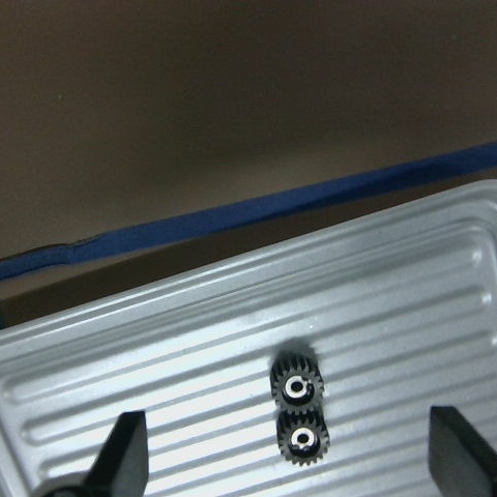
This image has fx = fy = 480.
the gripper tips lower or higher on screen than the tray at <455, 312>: Lower.
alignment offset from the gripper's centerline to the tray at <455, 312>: 7.4 cm right, 2.6 cm up.
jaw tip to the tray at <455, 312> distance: 9.1 cm.
